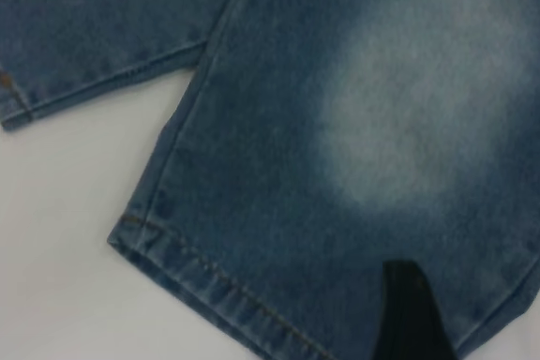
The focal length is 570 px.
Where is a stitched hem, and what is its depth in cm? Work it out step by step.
Pixel: (191, 276)
Edges: (220, 328), (249, 291)
Apparent size = sqrt((249 - 220)**2 + (328 - 291)**2) = 47 px
Actual size ~ 2.4 cm
Depth = focal length * actual size / apparent size = 570 * 2.4 / 47 = 29.1 cm
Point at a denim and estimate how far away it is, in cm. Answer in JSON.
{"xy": [386, 104], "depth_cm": 30.8}
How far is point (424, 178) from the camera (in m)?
0.304
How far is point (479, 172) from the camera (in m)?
0.303
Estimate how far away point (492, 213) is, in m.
0.301
